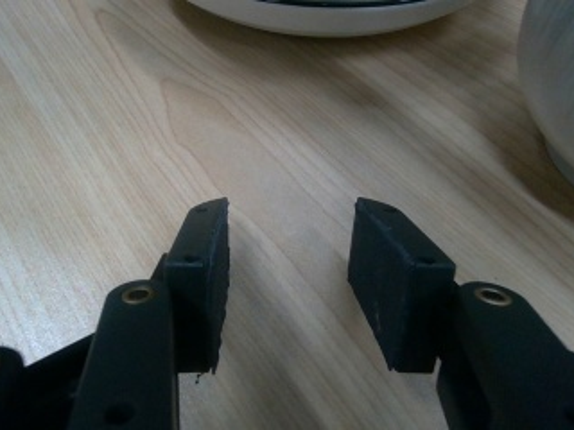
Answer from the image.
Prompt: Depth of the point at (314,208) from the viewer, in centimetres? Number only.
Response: 12.2

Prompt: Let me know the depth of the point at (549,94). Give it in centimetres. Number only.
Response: 10.5

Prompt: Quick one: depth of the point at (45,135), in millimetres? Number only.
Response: 131

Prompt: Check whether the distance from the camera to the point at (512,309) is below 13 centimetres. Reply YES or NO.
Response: YES

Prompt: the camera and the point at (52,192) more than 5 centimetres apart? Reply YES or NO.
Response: YES

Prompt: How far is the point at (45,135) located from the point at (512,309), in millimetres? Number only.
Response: 145

